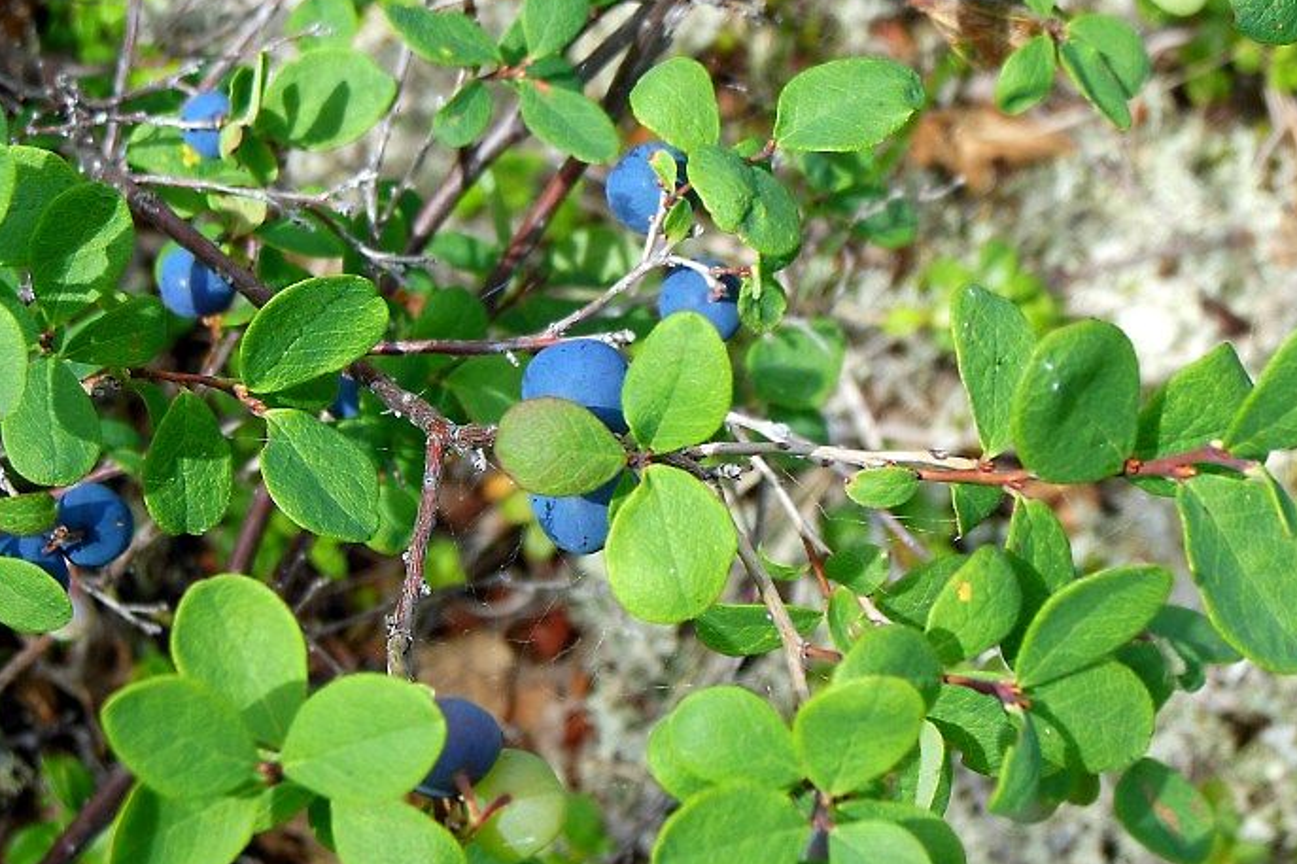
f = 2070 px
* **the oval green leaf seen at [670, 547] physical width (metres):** 0.012
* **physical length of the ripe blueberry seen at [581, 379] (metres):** 0.010
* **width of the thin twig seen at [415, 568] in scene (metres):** 0.002
